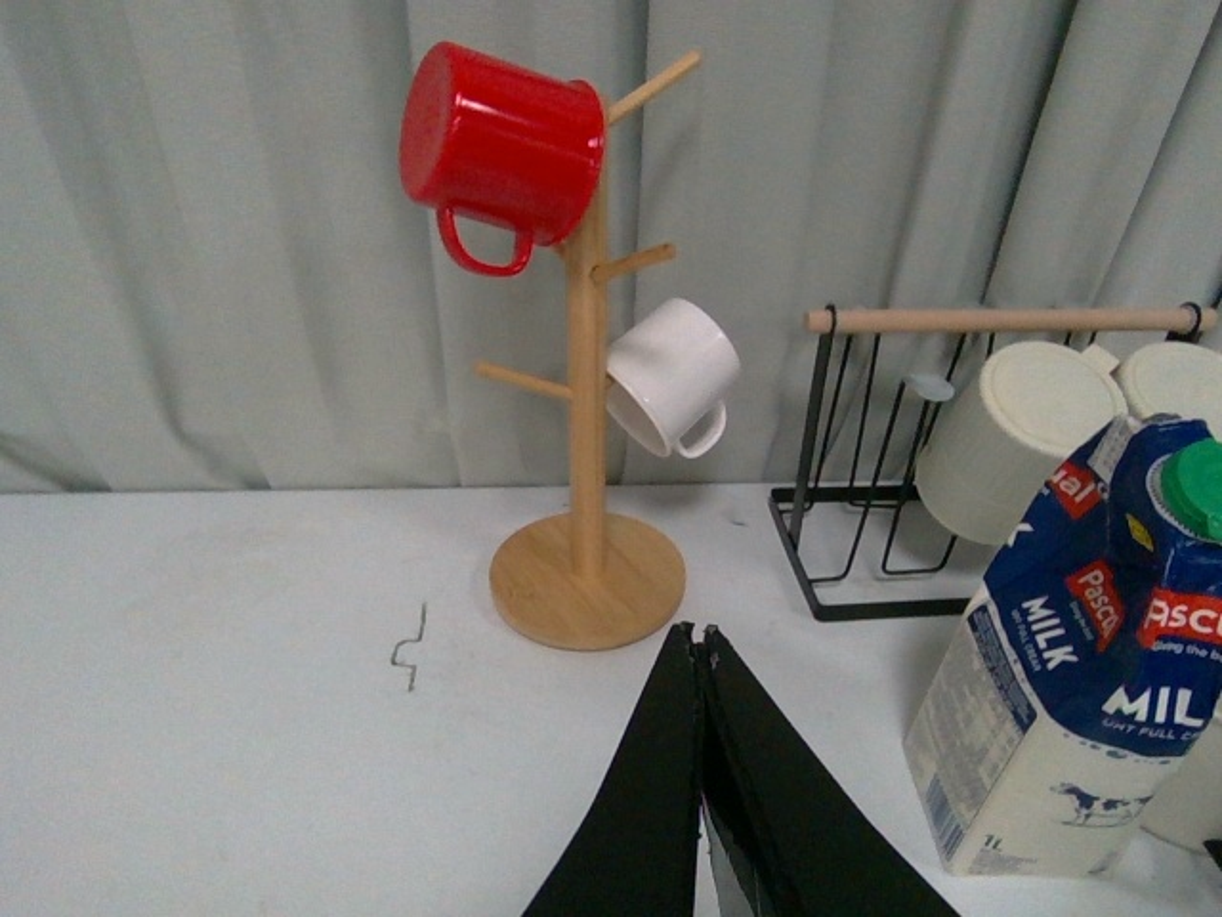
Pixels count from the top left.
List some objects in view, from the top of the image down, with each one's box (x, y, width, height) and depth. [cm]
red mug: [399, 42, 206, 235], 30.3 cm
wooden mug tree: [475, 52, 226, 598], 48.6 cm
white cup: [607, 298, 134, 160], 42.2 cm
black metal dish rack: [769, 304, 447, 317], 58.0 cm
white cup: [916, 342, 211, 202], 39.7 cm
white cup: [1115, 342, 107, 95], 40.7 cm
blue milk carton: [905, 416, 317, 459], 27.3 cm

